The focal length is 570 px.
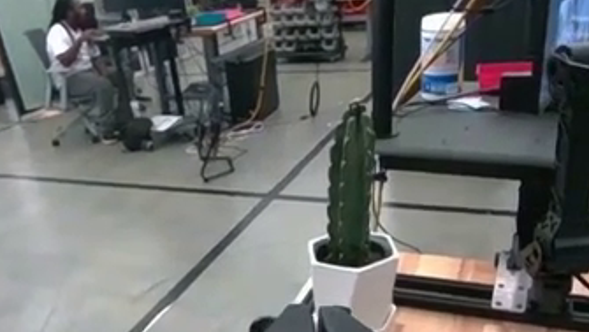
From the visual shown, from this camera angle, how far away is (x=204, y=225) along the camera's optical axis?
3.309m

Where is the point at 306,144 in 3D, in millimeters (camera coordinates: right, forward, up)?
(87, 4478, 153)

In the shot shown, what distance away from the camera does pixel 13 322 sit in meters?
2.508

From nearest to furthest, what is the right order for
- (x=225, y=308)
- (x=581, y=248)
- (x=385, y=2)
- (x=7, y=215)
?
(x=581, y=248) < (x=385, y=2) < (x=225, y=308) < (x=7, y=215)

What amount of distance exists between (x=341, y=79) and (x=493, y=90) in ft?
14.286

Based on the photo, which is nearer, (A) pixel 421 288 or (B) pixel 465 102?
(A) pixel 421 288

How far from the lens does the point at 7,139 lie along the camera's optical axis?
5.324 meters

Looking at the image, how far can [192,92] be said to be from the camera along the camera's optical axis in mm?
4970

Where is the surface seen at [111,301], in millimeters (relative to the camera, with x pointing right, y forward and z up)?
(-875, 2618, -645)

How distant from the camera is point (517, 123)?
54.84 inches

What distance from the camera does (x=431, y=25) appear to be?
159.8cm

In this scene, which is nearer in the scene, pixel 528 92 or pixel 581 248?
pixel 581 248

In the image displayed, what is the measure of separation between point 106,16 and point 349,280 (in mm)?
4229

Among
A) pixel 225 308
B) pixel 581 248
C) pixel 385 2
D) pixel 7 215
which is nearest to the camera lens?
pixel 581 248

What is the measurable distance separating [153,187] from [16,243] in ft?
3.323

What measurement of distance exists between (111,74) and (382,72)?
12.691ft

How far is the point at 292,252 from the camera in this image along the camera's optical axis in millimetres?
2918

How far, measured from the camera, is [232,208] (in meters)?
3.494

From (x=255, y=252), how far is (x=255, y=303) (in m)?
0.479

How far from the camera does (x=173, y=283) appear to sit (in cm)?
271.1

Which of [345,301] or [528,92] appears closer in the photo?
[345,301]

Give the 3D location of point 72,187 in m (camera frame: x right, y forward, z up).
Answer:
(-1.642, 4.129, -0.156)

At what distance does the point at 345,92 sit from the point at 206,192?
224.8 cm
